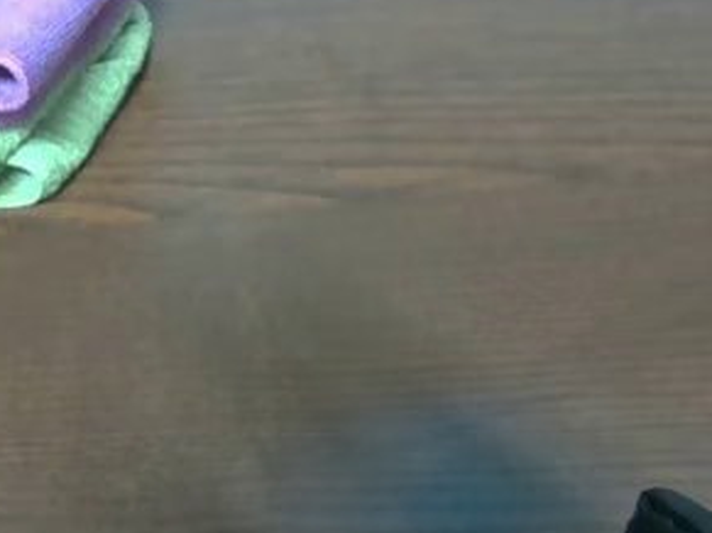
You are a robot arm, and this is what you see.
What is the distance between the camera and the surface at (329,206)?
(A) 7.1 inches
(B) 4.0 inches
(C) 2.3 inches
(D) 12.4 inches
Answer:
(D) 12.4 inches
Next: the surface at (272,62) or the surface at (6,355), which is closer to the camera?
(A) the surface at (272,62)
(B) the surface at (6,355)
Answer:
(B) the surface at (6,355)
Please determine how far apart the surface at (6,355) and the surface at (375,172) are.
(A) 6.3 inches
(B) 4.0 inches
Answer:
(A) 6.3 inches
